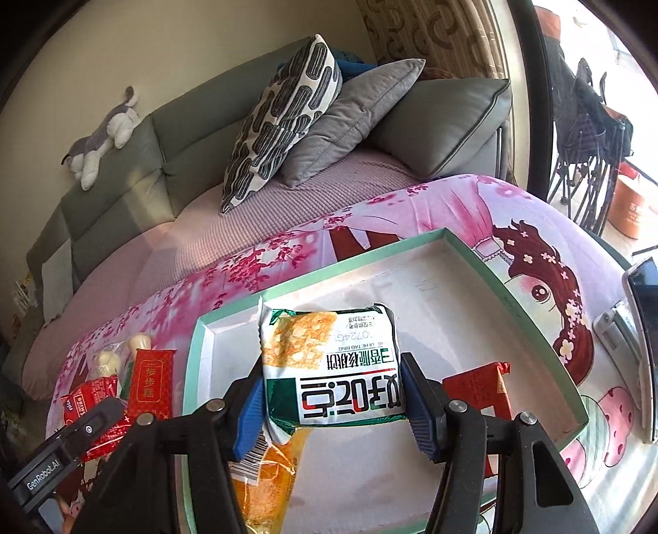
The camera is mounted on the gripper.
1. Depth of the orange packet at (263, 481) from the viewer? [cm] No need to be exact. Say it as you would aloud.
twelve centimetres
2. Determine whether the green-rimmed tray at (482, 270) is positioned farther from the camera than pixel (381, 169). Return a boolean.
false
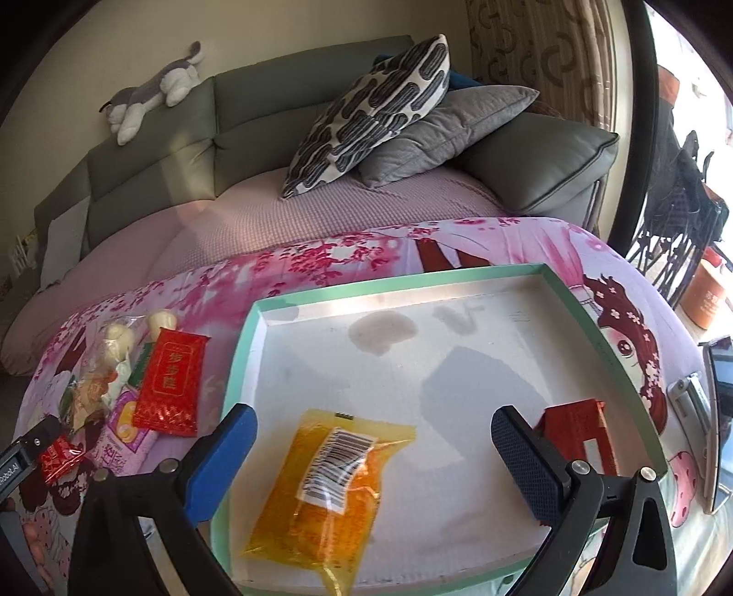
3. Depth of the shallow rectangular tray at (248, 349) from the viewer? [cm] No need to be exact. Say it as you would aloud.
twenty-two centimetres
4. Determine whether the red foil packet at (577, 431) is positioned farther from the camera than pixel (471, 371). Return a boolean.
false
